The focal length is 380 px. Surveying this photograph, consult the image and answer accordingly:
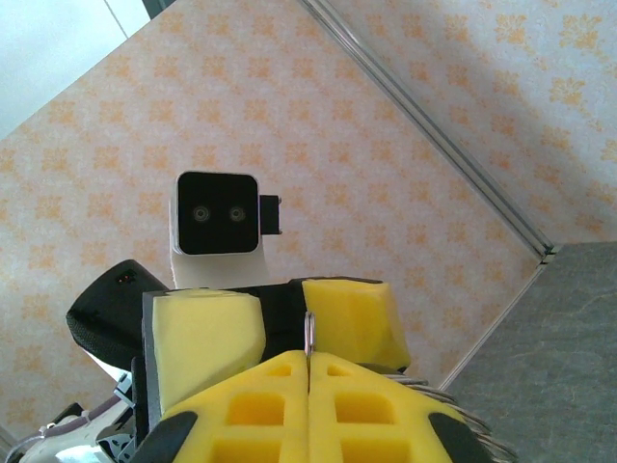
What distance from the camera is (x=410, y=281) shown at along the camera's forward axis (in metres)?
0.813

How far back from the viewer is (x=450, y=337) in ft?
2.683

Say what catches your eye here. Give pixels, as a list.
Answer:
- thin keyring (310, 333)

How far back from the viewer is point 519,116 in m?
0.646

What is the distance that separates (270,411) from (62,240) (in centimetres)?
79.6

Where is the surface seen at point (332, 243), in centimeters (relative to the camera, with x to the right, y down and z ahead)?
(4.1, 3.2, 79.3)

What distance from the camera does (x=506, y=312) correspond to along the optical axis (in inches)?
29.85

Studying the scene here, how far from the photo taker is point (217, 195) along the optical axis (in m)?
0.192

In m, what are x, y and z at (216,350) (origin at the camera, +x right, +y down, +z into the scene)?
(-0.026, 0.033, 0.100)

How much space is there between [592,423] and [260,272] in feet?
1.617

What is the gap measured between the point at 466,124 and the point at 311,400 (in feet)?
2.625

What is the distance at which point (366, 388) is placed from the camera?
0.072 meters

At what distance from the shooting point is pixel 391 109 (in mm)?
831

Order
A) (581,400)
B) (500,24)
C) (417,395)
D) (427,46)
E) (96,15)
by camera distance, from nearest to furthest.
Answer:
(417,395) → (581,400) → (500,24) → (427,46) → (96,15)

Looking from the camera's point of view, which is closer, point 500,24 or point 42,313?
point 500,24

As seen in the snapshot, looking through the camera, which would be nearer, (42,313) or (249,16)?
(42,313)

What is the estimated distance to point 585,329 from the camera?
56.6 cm

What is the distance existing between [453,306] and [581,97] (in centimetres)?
46.5
